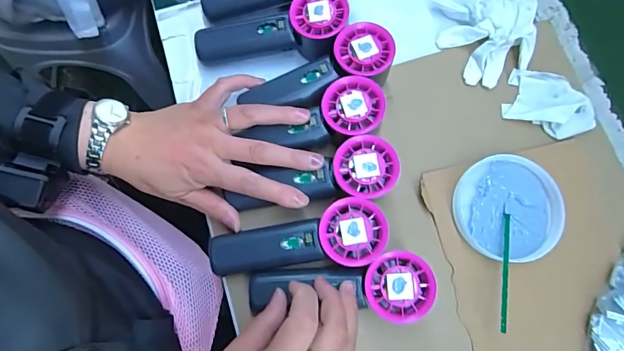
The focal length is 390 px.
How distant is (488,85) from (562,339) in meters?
0.26

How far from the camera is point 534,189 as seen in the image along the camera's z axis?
0.38 meters

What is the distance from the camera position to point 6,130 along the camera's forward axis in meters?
0.31

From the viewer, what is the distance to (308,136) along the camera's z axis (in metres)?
0.36

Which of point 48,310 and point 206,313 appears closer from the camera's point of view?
point 48,310

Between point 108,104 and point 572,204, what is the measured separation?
45.0 cm

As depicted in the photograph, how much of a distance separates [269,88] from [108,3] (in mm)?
472

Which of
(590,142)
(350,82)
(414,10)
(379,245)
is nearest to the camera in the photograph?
(379,245)

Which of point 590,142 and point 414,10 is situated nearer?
point 590,142

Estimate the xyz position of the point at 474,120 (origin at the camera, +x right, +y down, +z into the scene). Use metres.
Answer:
(0.171, -0.058, 0.406)

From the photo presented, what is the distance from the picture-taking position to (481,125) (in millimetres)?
404

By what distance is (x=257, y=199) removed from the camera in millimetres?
346

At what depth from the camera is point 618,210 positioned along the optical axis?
0.38 metres

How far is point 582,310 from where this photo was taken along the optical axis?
1.198ft

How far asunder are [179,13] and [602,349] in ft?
1.74

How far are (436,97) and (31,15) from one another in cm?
65.8

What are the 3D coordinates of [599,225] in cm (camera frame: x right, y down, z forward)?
(28.1, 4.8, 37.8)

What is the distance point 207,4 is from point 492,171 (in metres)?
0.34

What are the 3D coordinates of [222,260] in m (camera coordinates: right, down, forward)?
(-0.078, 0.075, 0.340)

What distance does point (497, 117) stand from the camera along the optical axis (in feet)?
1.34

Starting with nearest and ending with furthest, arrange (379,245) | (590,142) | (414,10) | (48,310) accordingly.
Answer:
1. (48,310)
2. (379,245)
3. (590,142)
4. (414,10)

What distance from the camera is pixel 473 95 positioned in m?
0.41

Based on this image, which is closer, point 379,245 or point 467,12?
point 379,245
